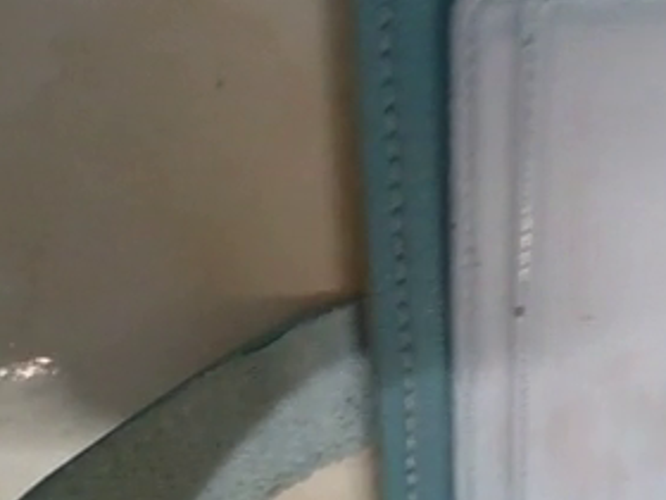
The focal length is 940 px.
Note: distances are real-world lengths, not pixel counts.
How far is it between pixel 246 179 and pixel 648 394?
0.190 feet

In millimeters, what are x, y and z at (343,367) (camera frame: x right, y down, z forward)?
(2, 14, 115)

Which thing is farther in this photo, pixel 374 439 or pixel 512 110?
pixel 374 439

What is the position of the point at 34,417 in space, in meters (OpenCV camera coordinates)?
(-0.034, 0.019, 0.113)

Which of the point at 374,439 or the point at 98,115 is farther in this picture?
the point at 374,439

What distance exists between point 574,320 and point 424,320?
1.8 cm

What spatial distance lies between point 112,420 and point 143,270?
2.0 cm

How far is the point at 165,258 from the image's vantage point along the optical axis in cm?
10.8

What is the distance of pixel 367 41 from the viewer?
0.322 feet

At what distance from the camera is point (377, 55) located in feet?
0.324

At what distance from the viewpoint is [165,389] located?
114mm

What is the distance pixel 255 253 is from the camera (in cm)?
11.0

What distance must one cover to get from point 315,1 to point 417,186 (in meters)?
0.023

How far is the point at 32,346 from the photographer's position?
109 millimetres

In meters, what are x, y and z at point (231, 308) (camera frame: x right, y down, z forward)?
(-0.011, 0.007, 0.112)

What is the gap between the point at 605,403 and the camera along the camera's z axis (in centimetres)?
11.7

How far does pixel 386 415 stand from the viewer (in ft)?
0.383

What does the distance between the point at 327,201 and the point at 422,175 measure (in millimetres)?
12

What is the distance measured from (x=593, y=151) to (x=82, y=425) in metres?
0.067

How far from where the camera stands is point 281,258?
11.0cm
